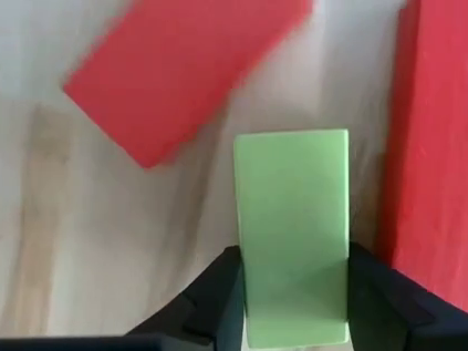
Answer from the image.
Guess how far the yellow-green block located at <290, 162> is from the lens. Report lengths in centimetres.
Depth: 8.6 centimetres.
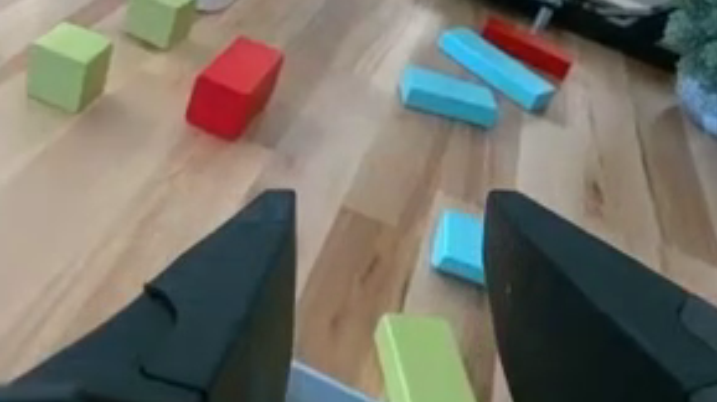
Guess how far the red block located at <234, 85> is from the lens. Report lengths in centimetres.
Depth: 40.5 centimetres.
